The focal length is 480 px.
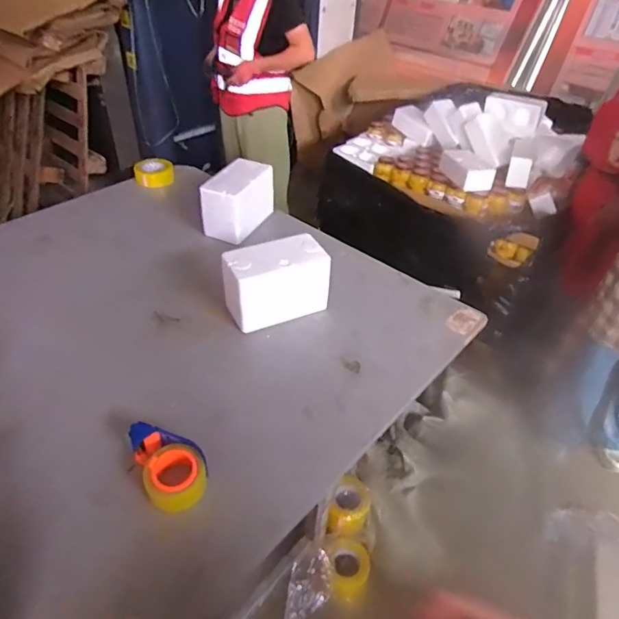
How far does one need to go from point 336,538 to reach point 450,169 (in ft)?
4.561

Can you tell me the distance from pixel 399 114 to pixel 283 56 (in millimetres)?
595

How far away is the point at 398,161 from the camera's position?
6.760ft

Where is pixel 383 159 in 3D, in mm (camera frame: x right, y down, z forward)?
(321, -649, 2078)

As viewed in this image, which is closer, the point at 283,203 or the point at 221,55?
the point at 221,55

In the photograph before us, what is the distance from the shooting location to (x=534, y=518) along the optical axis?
55.22 inches

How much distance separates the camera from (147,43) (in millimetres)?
2443

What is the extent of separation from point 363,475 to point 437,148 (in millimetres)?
1526

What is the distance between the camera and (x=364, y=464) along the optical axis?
141.8 cm

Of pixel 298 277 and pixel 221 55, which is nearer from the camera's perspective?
pixel 298 277

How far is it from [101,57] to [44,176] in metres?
0.657

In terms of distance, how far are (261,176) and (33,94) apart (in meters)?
1.672

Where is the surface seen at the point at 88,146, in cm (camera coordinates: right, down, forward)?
(-115.2, -84.8, 251.3)

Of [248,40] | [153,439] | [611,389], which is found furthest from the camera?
[248,40]

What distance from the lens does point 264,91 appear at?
7.041 feet

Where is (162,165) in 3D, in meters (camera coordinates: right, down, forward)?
(-0.507, -0.498, 1.664)

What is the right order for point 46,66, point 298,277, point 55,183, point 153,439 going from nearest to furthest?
point 153,439, point 298,277, point 46,66, point 55,183

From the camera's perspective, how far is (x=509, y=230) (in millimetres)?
1786

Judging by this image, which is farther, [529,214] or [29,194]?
[29,194]

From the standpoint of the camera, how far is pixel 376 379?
1001mm

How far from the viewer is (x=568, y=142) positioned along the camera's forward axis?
2.007 meters

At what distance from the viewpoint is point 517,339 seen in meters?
2.088

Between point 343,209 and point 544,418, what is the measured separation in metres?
1.129
